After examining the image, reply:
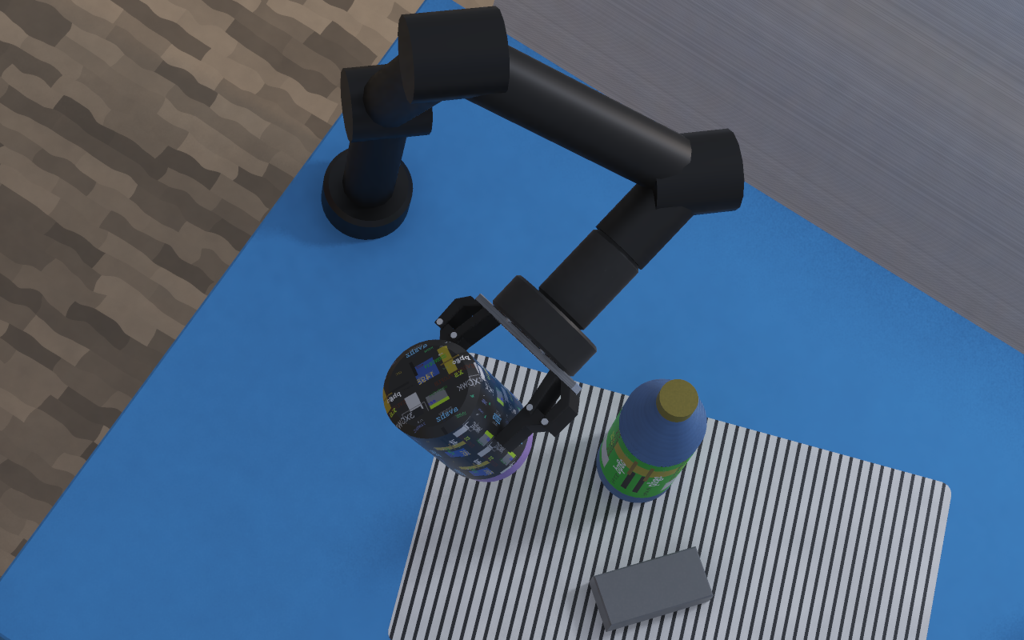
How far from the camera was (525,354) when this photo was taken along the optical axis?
1964 mm

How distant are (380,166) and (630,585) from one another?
38.6 cm

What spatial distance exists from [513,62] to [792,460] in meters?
0.575

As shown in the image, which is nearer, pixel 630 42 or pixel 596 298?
pixel 596 298

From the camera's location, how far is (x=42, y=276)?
2.914 meters

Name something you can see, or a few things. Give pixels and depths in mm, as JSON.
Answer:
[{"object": "jar", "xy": [454, 410], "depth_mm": 1554}]

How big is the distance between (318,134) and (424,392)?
1508mm

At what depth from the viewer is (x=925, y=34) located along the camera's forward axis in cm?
210.9

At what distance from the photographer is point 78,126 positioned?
9.810 feet

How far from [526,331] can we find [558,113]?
15.2 centimetres

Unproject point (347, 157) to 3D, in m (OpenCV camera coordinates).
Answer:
(-0.132, -0.130, 1.906)

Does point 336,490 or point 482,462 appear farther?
point 336,490

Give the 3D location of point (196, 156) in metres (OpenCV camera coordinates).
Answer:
(-0.398, -0.206, 2.999)

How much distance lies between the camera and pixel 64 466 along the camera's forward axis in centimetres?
283.5

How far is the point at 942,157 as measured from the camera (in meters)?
2.256

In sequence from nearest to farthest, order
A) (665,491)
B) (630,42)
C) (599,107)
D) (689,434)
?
(599,107) < (689,434) < (665,491) < (630,42)

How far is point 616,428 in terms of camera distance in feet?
6.087

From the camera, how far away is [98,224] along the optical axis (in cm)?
294.8
